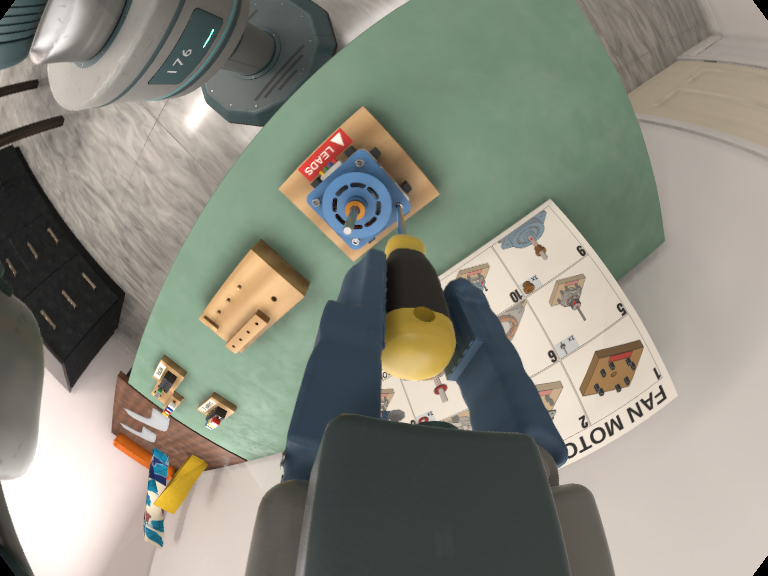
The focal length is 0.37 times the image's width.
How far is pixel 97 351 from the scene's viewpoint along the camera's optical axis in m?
1.32

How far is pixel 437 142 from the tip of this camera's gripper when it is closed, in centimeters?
23.5

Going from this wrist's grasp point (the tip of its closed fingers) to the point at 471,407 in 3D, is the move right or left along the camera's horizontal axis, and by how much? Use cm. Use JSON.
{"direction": "right", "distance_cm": 3.9}

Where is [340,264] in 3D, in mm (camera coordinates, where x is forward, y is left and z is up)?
(396, 62, 33)

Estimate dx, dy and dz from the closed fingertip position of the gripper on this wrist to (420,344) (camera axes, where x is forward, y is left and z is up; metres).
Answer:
(-0.051, -0.016, -0.025)

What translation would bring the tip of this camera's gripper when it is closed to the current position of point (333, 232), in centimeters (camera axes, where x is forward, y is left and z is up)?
(19.3, 6.1, 6.4)

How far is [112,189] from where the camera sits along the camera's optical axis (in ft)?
3.31

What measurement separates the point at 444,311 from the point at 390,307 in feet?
0.07

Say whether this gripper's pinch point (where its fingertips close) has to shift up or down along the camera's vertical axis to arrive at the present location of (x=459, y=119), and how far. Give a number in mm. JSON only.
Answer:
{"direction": "up", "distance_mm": 194}

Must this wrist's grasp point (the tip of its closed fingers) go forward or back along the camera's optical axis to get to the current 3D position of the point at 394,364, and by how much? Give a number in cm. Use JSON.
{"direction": "back", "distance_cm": 4.5}

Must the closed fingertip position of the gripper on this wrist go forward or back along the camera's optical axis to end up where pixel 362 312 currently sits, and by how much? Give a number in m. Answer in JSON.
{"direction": "back", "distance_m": 0.059}

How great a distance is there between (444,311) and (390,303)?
0.074 ft

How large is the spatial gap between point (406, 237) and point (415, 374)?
0.09 m

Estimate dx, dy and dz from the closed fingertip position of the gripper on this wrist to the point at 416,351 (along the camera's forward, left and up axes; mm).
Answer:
(-50, -14, -28)

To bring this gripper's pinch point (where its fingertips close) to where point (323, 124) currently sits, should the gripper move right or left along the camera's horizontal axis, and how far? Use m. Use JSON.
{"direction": "left", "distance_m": 0.069}

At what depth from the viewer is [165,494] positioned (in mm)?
710

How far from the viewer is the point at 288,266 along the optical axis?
39.1 centimetres

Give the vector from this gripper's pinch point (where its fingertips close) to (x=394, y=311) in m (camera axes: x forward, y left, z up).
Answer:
(-0.042, -0.006, -0.014)

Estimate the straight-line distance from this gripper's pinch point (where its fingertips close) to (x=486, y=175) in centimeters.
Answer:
25.5

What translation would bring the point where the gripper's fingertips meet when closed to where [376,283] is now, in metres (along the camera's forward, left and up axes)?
(-0.037, 0.001, -0.003)
